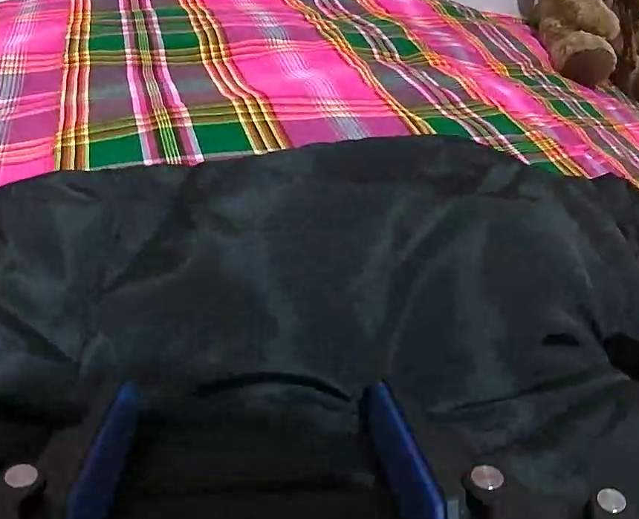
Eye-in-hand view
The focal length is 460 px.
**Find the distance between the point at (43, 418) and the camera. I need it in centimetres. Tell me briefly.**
The depth of the point at (43, 418) is 9.2 cm.

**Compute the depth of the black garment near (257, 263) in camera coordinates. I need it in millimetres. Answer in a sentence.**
The z-distance from the camera to the black garment near (257, 263) is 117 mm.

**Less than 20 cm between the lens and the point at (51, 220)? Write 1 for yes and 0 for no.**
1

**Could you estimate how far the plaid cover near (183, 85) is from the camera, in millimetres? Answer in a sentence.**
Along the camera's viewing axis, the plaid cover near (183, 85) is 356 mm out.

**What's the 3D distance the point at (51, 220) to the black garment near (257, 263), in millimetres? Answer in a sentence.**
The straight-line distance between the point at (51, 220) and the black garment near (257, 263) is 65 mm.

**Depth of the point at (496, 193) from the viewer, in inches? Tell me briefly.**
The depth of the point at (496, 193) is 6.2 in.

